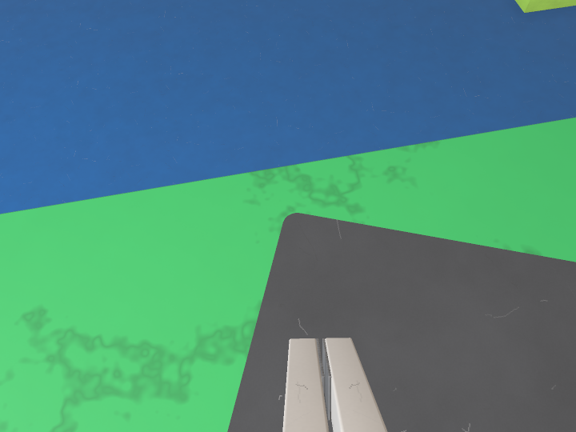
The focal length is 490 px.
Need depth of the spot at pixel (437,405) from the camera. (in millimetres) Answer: Close to 253 millimetres.
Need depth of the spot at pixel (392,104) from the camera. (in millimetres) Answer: Close to 1631 millimetres.
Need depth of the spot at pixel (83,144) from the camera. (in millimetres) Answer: Close to 1559 millimetres.
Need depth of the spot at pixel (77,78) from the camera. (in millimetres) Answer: Close to 1720 millimetres.
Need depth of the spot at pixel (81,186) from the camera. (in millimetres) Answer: Close to 1472 millimetres.
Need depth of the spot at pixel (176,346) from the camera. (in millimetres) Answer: Close to 272 millimetres.
